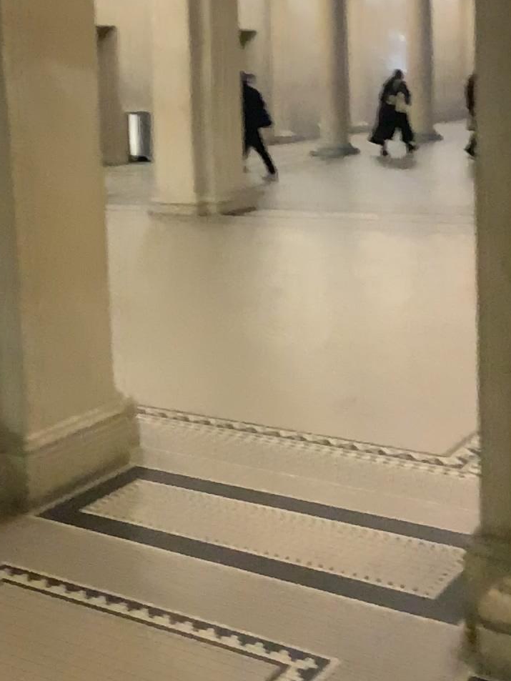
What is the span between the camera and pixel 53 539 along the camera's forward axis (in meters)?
4.02

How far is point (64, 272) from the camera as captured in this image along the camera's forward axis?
4403mm

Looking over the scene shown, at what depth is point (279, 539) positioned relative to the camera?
4.02 m

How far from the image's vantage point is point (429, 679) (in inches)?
123

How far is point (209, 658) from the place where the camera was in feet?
10.6

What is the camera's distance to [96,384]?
4.69 m

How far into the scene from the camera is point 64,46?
4.15 m

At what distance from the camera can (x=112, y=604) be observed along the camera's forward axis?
3.52 m

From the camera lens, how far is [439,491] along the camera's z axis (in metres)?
4.40
